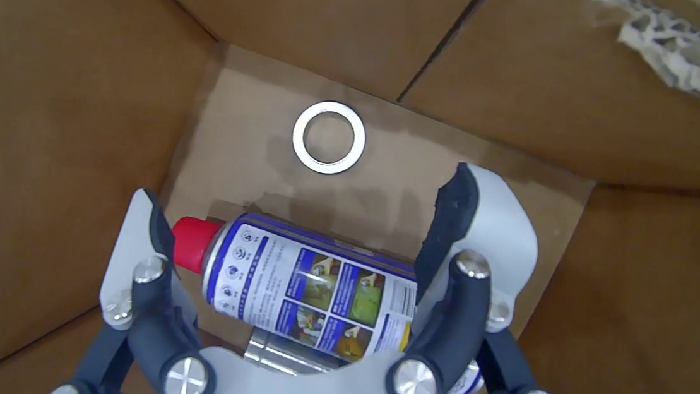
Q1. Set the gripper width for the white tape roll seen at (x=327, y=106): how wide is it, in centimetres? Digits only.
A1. 5.2

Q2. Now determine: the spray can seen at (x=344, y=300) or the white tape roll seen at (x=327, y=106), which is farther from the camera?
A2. white tape roll

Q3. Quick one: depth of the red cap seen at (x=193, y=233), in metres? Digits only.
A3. 0.188

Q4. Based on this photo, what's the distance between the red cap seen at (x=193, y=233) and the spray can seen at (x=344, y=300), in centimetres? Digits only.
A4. 10.1

